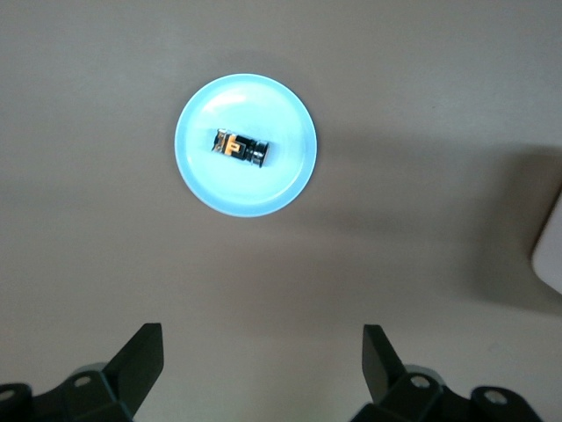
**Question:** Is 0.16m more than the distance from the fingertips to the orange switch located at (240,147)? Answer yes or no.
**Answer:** No.

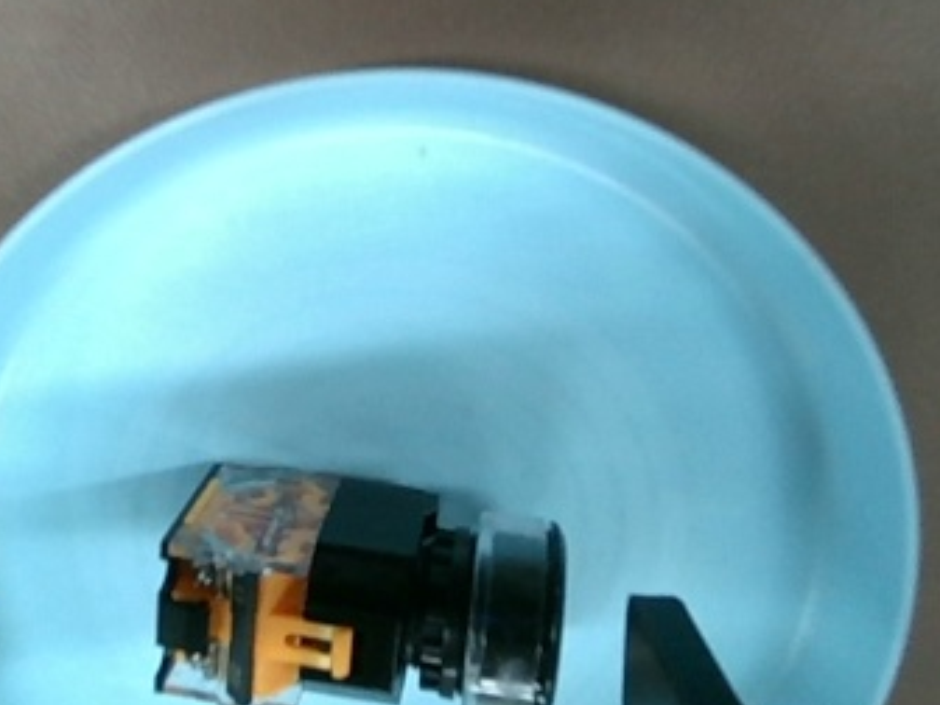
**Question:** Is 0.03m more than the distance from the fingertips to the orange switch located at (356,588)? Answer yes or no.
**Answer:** Yes.

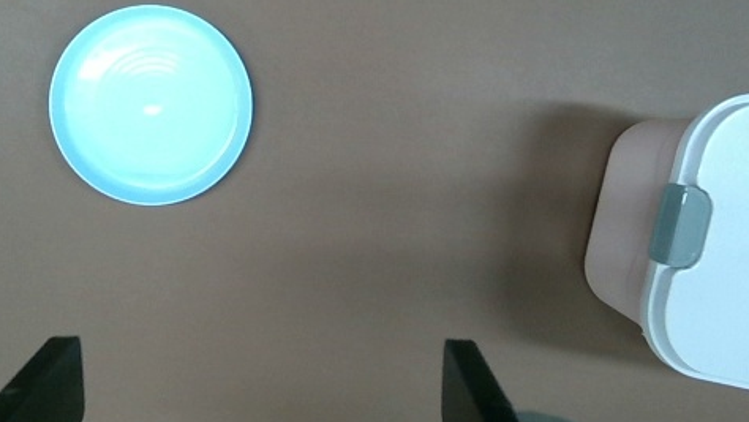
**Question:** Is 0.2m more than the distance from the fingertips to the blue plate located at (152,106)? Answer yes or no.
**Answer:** No.

